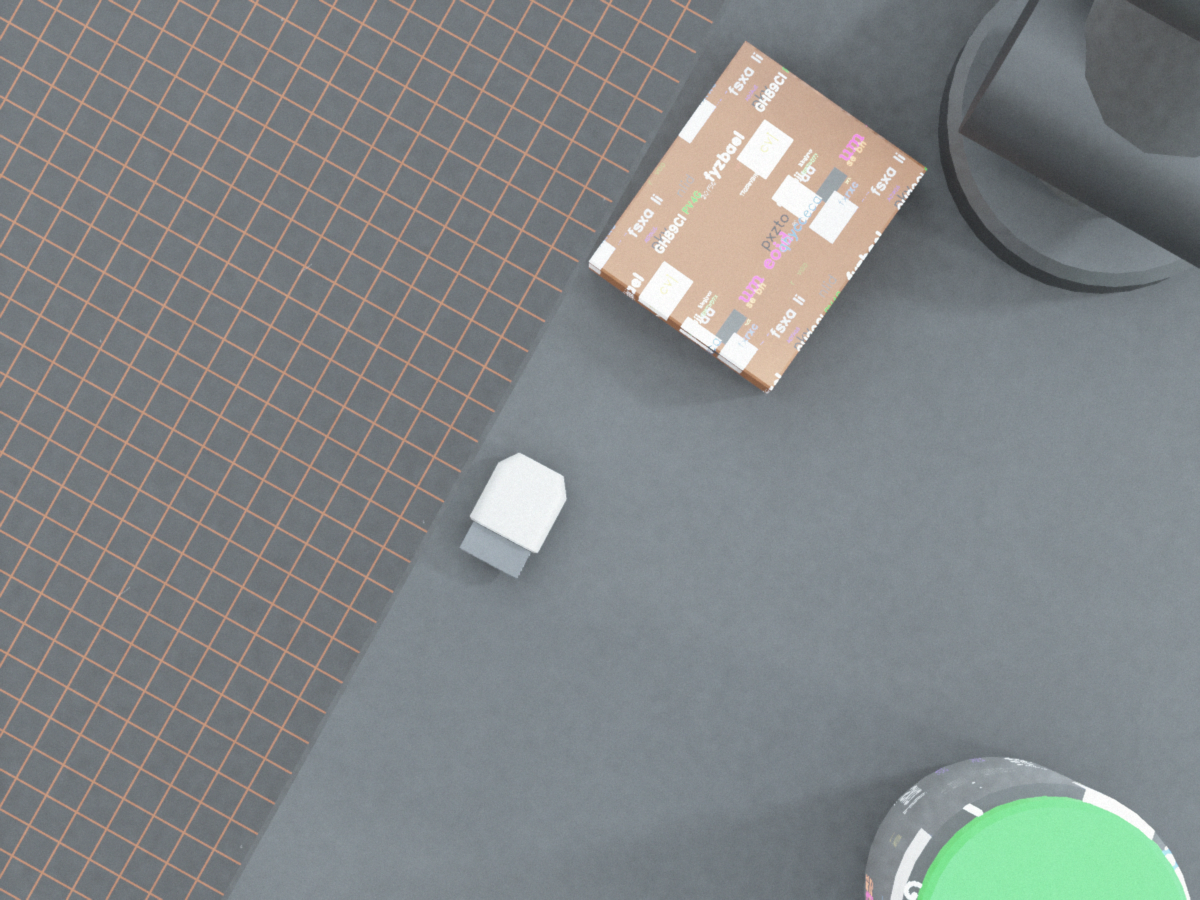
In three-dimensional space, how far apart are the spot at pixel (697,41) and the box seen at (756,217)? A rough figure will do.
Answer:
32 inches
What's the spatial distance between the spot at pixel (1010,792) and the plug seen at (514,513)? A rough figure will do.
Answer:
8 inches
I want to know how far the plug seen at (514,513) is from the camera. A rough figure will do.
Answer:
40 inches
